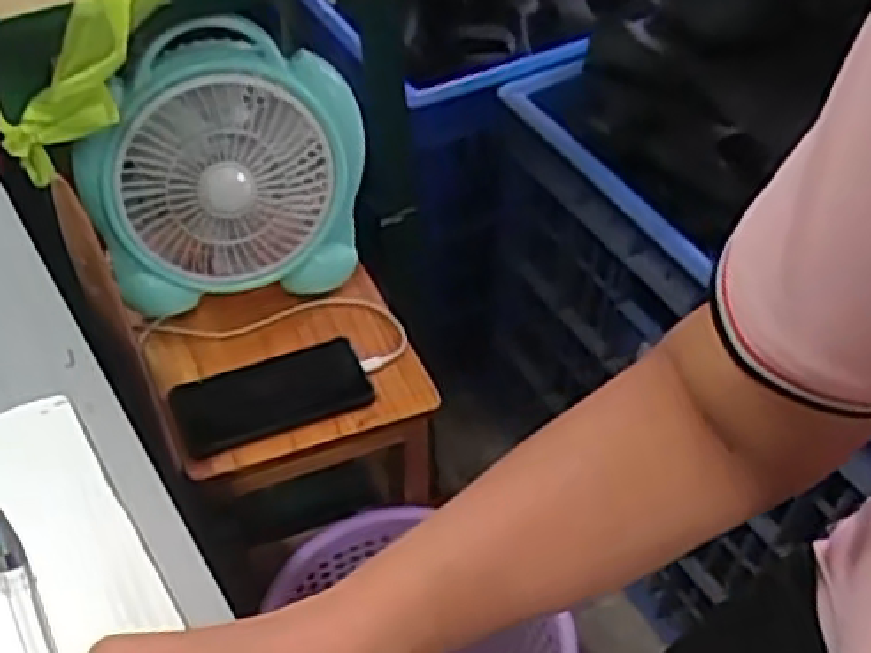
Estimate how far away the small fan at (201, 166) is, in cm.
87.8
